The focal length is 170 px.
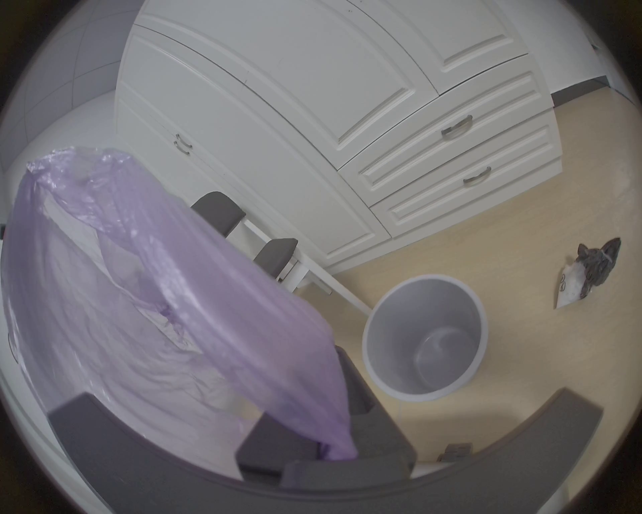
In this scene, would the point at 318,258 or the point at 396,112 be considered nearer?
the point at 396,112

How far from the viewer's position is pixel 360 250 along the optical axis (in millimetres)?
820

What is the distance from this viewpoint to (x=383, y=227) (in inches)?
27.15

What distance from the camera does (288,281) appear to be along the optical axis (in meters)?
0.457

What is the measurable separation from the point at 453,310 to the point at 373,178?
0.464m

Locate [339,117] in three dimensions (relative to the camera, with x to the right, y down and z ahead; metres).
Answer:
(0.055, -0.420, 0.432)

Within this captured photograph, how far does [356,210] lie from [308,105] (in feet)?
1.336

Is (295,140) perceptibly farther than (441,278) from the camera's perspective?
Yes

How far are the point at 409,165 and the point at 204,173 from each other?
869 millimetres

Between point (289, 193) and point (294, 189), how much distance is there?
3.0 centimetres

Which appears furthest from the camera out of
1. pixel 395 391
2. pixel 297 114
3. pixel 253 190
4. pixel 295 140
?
pixel 253 190

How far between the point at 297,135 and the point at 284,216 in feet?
1.187

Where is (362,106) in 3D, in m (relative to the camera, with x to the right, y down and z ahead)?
(0.119, -0.432, 0.392)

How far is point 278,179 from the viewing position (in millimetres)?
641

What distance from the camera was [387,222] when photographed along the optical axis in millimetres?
668

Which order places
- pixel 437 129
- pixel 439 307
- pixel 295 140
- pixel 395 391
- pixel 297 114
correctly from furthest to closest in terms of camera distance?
pixel 295 140 > pixel 297 114 > pixel 437 129 > pixel 439 307 > pixel 395 391

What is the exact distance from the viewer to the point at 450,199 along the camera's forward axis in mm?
513

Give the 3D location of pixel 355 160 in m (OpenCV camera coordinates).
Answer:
(0.113, -0.317, 0.518)

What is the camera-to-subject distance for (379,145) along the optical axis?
0.461 metres

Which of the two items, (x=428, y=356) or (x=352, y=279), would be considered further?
(x=352, y=279)

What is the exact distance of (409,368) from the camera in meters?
0.378

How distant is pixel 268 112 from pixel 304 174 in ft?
0.832

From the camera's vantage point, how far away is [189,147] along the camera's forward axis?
1.909 feet
